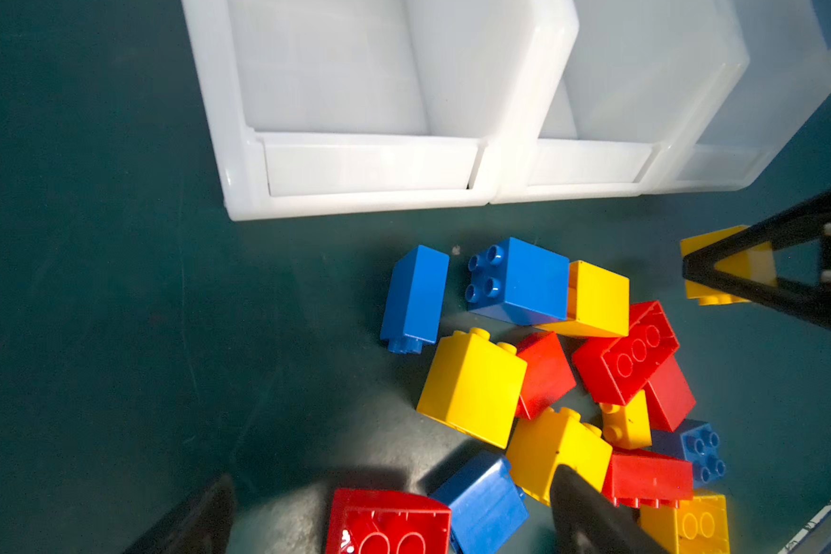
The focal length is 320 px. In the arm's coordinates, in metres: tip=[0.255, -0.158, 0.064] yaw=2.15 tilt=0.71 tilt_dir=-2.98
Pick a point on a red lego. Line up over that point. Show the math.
Red lego: at (377, 521)
Spot straight below the gripper: (347, 426)
Offset right in the picture: about 0.009 m
Offset up in the picture: about -0.031 m
Picture right, in the arm's axes = (cos(yaw), sin(yaw)) = (cos(2.15), sin(2.15)) = (-0.547, 0.837)
Picture up, in the arm's axes = (-sin(yaw), cos(yaw)) = (-0.837, -0.547)
Move = offset right * picture right + offset up * picture up = 0.009 * (-0.547, 0.837) + (-0.031) * (-0.837, -0.547) = (0.021, 0.024) m
Target = tip + move = (0.255, -0.158) + (0.021, 0.024) = (0.276, -0.134) m
Distance to move = sqrt(0.021^2 + 0.024^2) = 0.032 m
Lined up already (within 0.02 m)? 0.032 >= 0.02, so no
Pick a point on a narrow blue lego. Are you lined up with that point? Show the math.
Narrow blue lego: at (418, 273)
Spot straight below the gripper: (347, 426)
Offset right in the picture: about 0.024 m
Offset up in the picture: about 0.062 m
Picture right, in the arm's axes = (cos(yaw), sin(yaw)) = (cos(2.15), sin(2.15)) = (-0.547, 0.837)
Picture up, in the arm's axes = (-sin(yaw), cos(yaw)) = (-0.837, -0.547)
Move = offset right * picture right + offset up * picture up = 0.024 * (-0.547, 0.837) + 0.062 * (-0.837, -0.547) = (-0.065, -0.014) m
Target = tip + move = (0.255, -0.158) + (-0.065, -0.014) = (0.190, -0.172) m
Distance to move = sqrt((-0.065)^2 + (-0.014)^2) = 0.066 m
Lined up (within 0.02 m)? 0.066 >= 0.02, so no
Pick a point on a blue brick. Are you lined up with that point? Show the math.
Blue brick: at (516, 290)
Spot straight below the gripper: (347, 426)
Offset right in the picture: about 0.075 m
Offset up in the picture: about 0.058 m
Picture right, in the arm's axes = (cos(yaw), sin(yaw)) = (cos(2.15), sin(2.15)) = (-0.547, 0.837)
Picture up, in the arm's axes = (-sin(yaw), cos(yaw)) = (-0.837, -0.547)
Move = offset right * picture right + offset up * picture up = 0.075 * (-0.547, 0.837) + 0.058 * (-0.837, -0.547) = (-0.090, 0.031) m
Target = tip + move = (0.255, -0.158) + (-0.090, 0.031) = (0.165, -0.127) m
Distance to move = sqrt((-0.090)^2 + 0.031^2) = 0.095 m
Lined up (within 0.02 m)? 0.095 >= 0.02, so no
